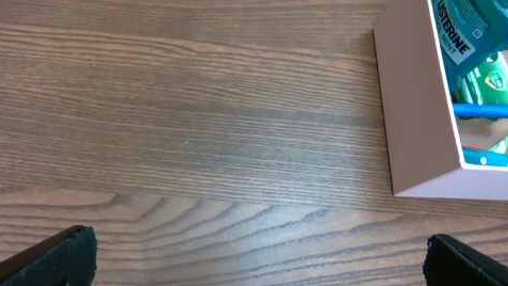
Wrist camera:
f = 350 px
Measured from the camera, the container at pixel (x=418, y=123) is 27.6cm away.
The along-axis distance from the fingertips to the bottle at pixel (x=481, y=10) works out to 18.4cm.
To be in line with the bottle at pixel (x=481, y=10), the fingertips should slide 15.9cm right.
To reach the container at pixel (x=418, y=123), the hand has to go right.
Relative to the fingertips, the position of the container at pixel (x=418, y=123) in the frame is higher.
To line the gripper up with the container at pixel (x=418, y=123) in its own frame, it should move 12.8cm right and 4.9cm down.
